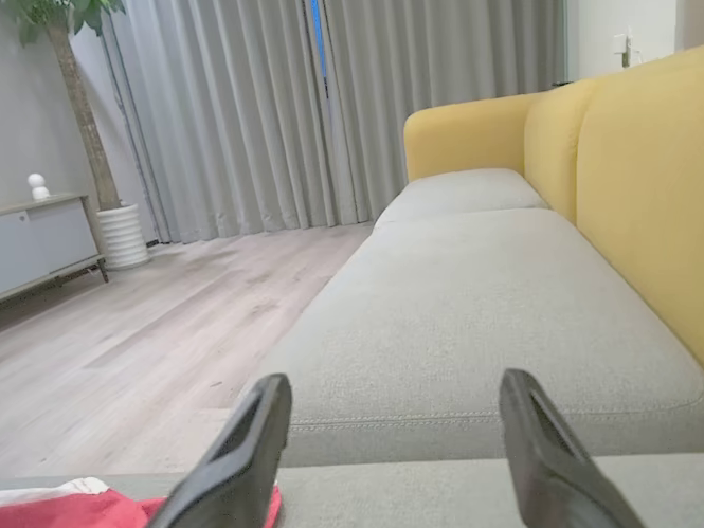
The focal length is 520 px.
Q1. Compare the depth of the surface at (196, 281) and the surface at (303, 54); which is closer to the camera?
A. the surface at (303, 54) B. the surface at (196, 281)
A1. B.

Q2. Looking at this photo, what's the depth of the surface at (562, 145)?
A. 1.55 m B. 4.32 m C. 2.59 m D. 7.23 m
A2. A.

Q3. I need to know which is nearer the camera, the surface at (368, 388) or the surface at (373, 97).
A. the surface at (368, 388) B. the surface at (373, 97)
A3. A.

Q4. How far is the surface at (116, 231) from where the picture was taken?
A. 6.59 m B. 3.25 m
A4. B.

